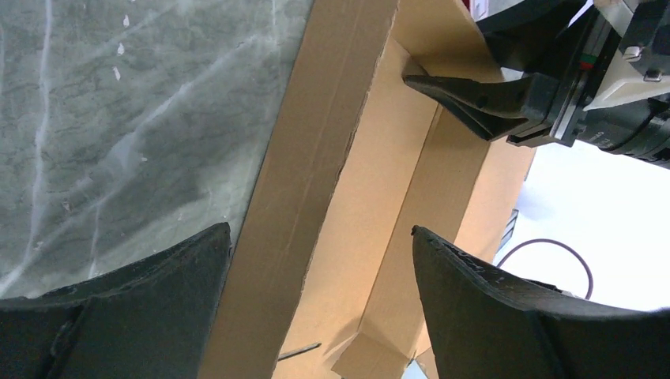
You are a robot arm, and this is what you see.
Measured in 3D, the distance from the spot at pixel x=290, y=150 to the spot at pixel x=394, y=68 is 124 millimetres.
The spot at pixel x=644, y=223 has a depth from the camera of 627 millimetres.
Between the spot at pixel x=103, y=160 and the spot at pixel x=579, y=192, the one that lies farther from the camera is the spot at pixel x=579, y=192.
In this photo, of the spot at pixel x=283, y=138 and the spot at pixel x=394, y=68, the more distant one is the spot at pixel x=394, y=68.
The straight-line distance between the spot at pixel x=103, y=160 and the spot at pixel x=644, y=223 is 833 millimetres.
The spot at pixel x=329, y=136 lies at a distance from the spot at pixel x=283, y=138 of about 30 millimetres.
